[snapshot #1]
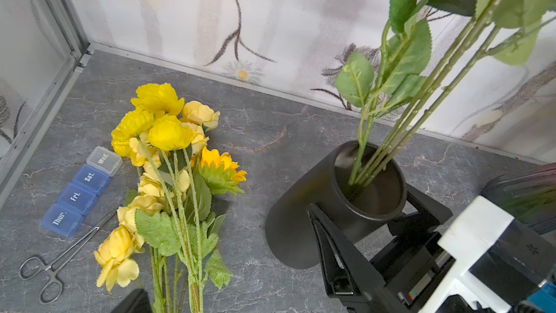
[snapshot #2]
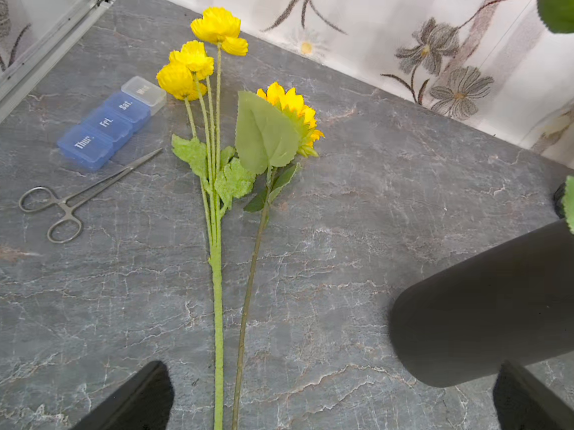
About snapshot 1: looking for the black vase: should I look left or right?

right

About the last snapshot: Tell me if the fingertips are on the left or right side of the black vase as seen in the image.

left

